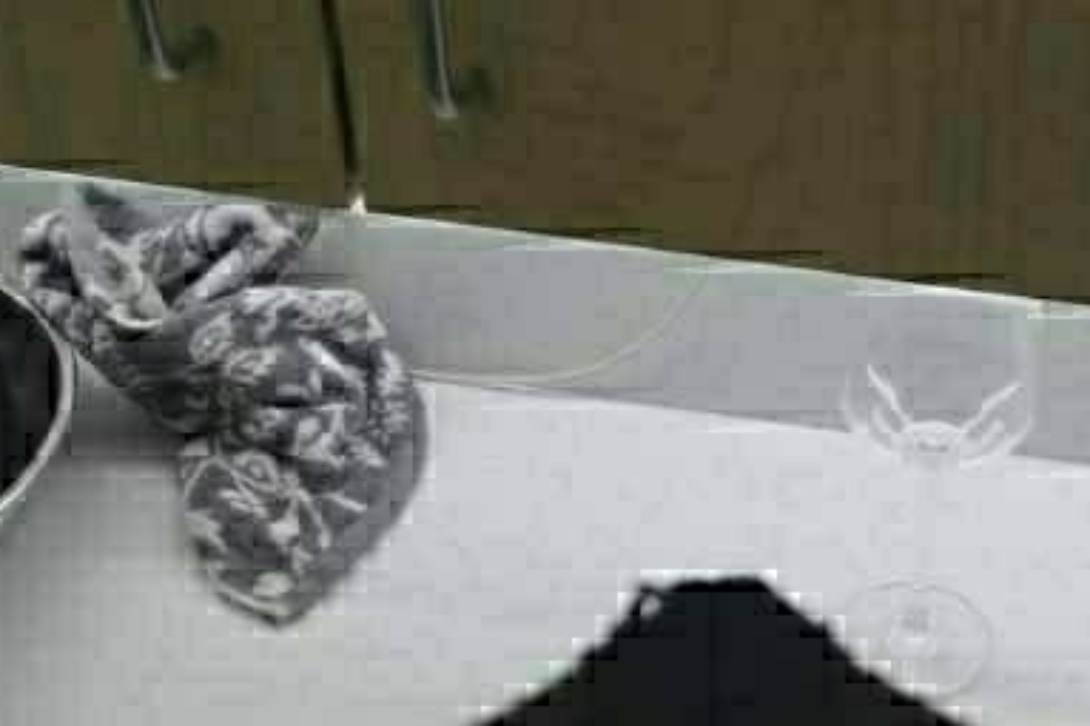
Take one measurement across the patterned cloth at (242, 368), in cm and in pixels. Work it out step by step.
Actual size ≈ 18.0 cm
Edge pixels: (142, 212), (362, 555)
Size in the image = sqrt((362 - 142)^2 + (555 - 212)^2) = 407 px
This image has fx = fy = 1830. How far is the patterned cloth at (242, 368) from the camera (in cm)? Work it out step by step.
Depth = focal length * actual size / size in the image = 1830 * 18.0 / 407 = 80.9 cm
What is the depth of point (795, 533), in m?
0.842
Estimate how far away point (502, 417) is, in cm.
89.1
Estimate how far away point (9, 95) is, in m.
0.453
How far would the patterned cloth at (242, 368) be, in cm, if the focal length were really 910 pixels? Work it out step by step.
Depth = focal length * actual size / size in the image = 910 * 18.0 / 407 = 40.2 cm
